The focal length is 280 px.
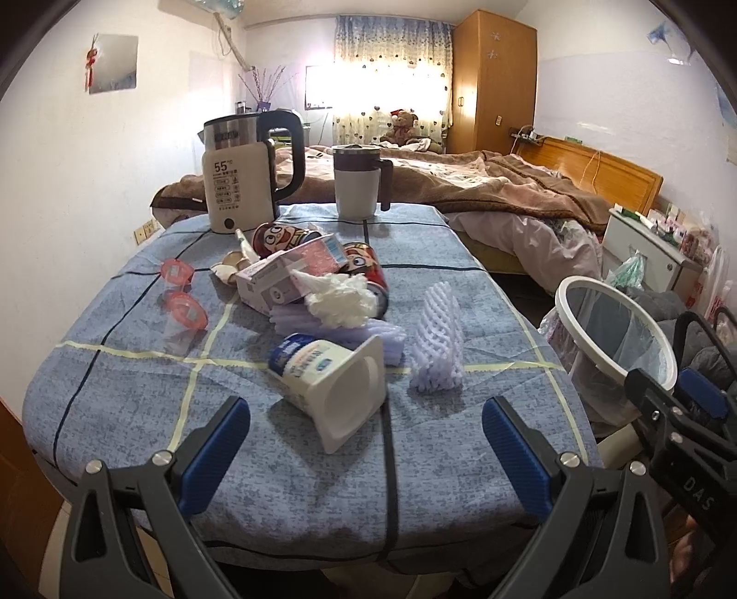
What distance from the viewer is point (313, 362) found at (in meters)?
0.166

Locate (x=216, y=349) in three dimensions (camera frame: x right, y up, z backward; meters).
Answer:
(-0.135, -0.030, -0.232)

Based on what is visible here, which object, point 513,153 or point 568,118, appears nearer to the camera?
point 568,118

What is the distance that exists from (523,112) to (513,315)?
2502 mm

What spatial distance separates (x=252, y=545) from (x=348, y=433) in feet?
0.333

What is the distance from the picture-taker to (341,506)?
0.138 m

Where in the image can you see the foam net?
(438, 341)

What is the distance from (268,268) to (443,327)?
148 millimetres

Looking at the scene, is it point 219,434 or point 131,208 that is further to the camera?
point 131,208

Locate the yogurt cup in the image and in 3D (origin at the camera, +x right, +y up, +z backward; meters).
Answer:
[332, 385], at (-0.017, -0.037, -0.148)

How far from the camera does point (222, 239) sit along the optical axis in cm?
44.0

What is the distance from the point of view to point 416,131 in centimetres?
243.2

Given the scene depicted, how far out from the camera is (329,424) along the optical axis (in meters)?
0.158

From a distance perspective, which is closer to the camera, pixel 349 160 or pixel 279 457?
pixel 279 457

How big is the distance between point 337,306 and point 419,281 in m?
0.162

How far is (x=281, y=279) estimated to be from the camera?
213 mm

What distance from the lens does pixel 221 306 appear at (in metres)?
0.283

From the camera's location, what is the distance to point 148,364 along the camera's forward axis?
0.687ft

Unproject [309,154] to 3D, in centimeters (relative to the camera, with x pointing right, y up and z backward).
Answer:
(-37.5, 110.5, -167.9)
